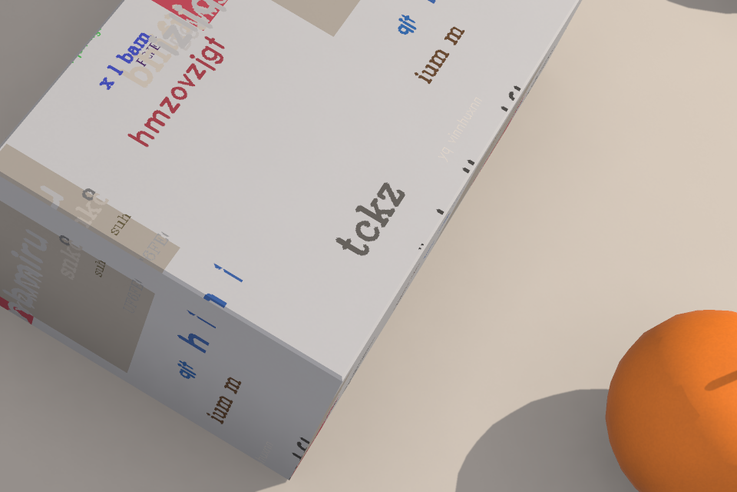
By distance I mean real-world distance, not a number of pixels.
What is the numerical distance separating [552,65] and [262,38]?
14.0 cm

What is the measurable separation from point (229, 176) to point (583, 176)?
0.156 metres

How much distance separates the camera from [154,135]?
53.7cm

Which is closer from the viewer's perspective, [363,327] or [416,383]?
[363,327]

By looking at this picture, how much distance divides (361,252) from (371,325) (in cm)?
2.3

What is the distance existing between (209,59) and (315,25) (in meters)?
0.036

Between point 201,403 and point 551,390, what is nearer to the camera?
point 201,403

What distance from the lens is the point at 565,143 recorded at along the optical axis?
65.5 cm

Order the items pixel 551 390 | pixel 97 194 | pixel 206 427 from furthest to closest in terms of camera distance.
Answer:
pixel 551 390 → pixel 206 427 → pixel 97 194

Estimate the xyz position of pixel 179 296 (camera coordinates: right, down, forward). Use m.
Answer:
(-0.049, 0.013, 0.519)

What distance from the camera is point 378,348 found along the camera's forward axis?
1.944ft

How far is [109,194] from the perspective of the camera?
0.523 metres

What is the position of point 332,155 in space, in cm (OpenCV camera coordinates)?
(-1.0, -2.5, 55.0)

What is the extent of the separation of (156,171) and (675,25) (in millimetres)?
240

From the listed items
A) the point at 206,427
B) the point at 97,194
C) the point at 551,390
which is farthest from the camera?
the point at 551,390

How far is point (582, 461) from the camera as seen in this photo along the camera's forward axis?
590 mm

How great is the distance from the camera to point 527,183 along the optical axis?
0.641 meters

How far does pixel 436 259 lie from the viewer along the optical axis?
0.616m

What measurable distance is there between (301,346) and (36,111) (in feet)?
0.314

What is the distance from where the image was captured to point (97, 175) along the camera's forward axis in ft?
1.724

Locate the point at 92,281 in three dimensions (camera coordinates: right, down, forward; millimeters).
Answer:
(-74, 10, 534)

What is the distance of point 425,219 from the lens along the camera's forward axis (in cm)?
54.7

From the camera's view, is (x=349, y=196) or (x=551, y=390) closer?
(x=349, y=196)
